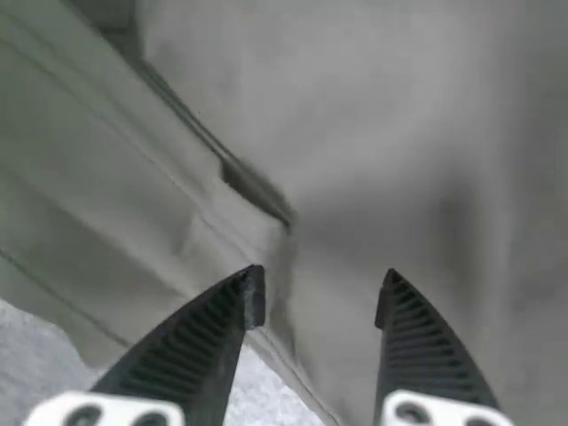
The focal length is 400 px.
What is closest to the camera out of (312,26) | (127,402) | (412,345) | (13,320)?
(127,402)

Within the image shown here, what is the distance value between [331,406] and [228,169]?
124 millimetres

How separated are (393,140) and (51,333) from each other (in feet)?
0.51

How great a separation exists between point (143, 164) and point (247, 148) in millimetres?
36

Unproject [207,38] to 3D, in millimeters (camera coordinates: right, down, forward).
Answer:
(-24, -55, 130)

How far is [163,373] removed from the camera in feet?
0.28

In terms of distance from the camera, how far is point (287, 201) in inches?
5.68

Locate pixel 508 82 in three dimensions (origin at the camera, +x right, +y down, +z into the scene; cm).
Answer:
(7.3, -4.1, 12.9)

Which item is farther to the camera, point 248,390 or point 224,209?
point 248,390

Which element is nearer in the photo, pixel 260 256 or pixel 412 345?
pixel 412 345

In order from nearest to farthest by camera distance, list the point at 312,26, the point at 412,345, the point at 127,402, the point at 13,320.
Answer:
the point at 127,402, the point at 412,345, the point at 312,26, the point at 13,320

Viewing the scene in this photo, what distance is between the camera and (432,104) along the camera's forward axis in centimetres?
13.4

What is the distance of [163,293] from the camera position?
155 millimetres

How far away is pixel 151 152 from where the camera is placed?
13.8cm

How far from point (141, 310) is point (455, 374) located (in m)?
0.12

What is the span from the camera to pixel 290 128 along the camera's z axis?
5.33 inches

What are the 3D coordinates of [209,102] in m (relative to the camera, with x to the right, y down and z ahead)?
(-0.023, -0.035, 0.133)

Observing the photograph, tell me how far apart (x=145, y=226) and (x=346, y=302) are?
0.267 feet

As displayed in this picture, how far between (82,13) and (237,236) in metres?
0.09

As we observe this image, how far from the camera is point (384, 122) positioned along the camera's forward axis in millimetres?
135

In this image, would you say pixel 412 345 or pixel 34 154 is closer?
pixel 412 345

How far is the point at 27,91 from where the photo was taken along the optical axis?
0.13 m

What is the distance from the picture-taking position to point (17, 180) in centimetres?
14.3
